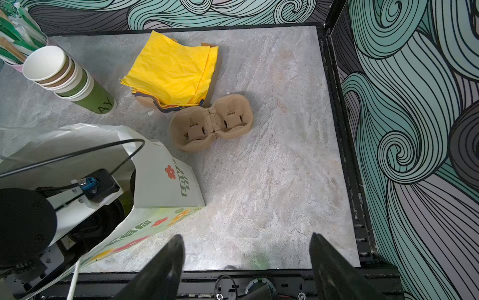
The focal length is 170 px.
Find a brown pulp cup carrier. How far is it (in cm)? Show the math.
Location: (198, 124)
Endpoints: (170, 136), (251, 109)
Apparent size = √((251 − 170)² + (136 − 109)²) = 85 px
True size ≈ 22.0 cm
Depth = focal length × true size / apparent size = 170 × 22.0 / 85 = 44.0 cm
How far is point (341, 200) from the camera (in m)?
0.443
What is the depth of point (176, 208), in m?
0.270
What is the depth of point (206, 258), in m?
0.405
